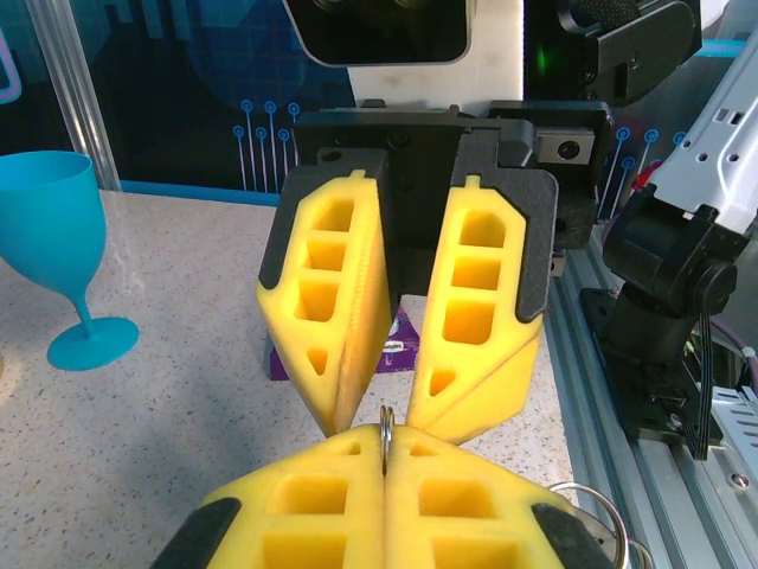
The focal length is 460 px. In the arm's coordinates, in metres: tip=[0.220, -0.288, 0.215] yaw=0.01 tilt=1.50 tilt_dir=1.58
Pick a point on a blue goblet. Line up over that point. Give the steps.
Blue goblet: at (47, 225)
Where the gripper would land: below the picture
Error right in the picture ≈ -0.238 m
Error up in the picture ≈ 0.229 m
Picture right, in the arm's axes = (cos(yaw), sin(yaw)) = (cos(0.01), sin(0.01)) = (1.000, 0.010)
Picture up, in the arm's axes = (-sin(yaw), cos(yaw)) = (-0.010, 1.000)
Move = error right · picture right + error up · picture up = -0.238 · (1.000, 0.010) + 0.229 · (-0.010, 1.000) = (-0.240, 0.227) m
Target = tip + move = (0.220, -0.288) + (-0.240, 0.227) = (-0.020, -0.061) m
Distance to move = √((-0.240)² + 0.227²) = 0.330 m
Lined up before moving (within 0.02 m)? 0.330 ≥ 0.02, so no
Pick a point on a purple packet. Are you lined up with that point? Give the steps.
Purple packet: at (403, 350)
Where the gripper would land: below the picture
Error right in the picture ≈ 0.018 m
Error up in the picture ≈ 0.257 m
Picture right, in the arm's axes = (cos(yaw), sin(yaw)) = (cos(0.01), sin(0.01)) = (1.000, 0.010)
Picture up, in the arm's axes = (-sin(yaw), cos(yaw)) = (-0.010, 1.000)
Move = error right · picture right + error up · picture up = 0.018 · (1.000, 0.010) + 0.257 · (-0.010, 1.000) = (0.015, 0.257) m
Target = tip + move = (0.220, -0.288) + (0.015, 0.257) = (0.235, -0.031) m
Distance to move = √(0.015² + 0.257²) = 0.257 m
Lined up (within 0.02 m)? 0.257 ≥ 0.02, so no
